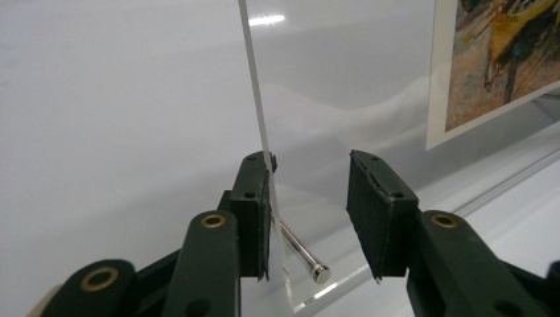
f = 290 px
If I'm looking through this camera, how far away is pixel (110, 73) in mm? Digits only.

222

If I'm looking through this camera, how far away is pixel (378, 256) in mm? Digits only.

81

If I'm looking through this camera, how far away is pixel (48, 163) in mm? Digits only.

167

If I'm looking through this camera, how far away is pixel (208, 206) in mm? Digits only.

164

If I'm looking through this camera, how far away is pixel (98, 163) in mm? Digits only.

172

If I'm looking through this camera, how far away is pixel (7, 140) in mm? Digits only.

173

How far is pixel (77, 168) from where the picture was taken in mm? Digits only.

168

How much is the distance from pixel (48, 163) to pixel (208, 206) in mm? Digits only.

98

